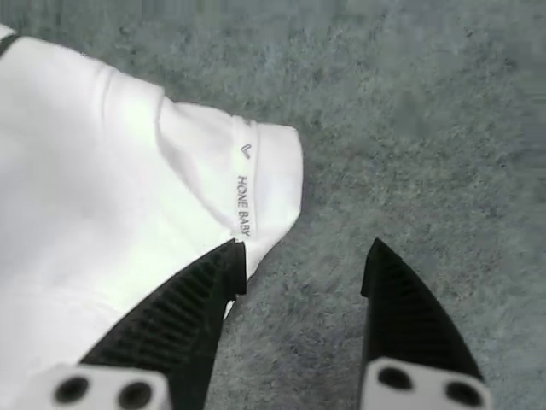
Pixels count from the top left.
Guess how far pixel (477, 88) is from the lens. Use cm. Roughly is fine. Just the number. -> 18
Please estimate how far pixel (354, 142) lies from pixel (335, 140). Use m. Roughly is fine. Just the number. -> 0.01
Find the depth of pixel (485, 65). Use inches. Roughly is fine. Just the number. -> 7
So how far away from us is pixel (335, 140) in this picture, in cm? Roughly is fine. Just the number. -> 18
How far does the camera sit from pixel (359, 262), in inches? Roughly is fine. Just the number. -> 8
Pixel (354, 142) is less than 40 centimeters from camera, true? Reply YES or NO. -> YES
